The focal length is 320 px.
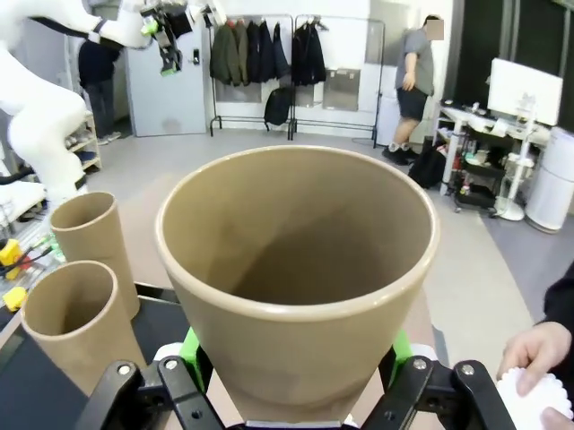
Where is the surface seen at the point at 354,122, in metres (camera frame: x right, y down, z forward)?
(0.809, -1.258, 3.766)

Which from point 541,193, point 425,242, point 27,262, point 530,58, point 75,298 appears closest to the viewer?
point 425,242

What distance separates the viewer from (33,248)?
63.8 centimetres

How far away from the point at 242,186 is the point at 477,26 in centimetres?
427.4

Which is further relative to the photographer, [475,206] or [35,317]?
[475,206]

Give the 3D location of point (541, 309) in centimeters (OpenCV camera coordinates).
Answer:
(149.2, 49.4, 145.9)

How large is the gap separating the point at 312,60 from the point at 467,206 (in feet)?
7.275

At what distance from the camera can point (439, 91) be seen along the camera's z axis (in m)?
3.407

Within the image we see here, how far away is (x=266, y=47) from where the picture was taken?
10.386 feet

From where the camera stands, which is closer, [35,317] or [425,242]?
[425,242]

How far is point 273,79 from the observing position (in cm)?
361.9

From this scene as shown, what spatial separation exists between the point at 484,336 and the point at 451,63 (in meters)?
3.231

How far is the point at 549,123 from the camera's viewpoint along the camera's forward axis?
75.63 inches

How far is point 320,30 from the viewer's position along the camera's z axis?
10.476 feet

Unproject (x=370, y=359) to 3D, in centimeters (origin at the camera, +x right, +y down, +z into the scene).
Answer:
(2.3, 3.7, 8.3)

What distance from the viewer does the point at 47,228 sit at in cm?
66.3

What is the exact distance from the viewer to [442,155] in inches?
101.60

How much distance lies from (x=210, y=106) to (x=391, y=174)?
13.687 feet

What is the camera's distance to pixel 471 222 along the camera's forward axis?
2255mm

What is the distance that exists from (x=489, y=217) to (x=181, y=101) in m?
3.616

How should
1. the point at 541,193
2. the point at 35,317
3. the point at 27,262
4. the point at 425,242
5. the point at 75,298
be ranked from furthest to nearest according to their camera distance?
the point at 541,193
the point at 27,262
the point at 75,298
the point at 35,317
the point at 425,242

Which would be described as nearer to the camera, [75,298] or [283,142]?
[75,298]
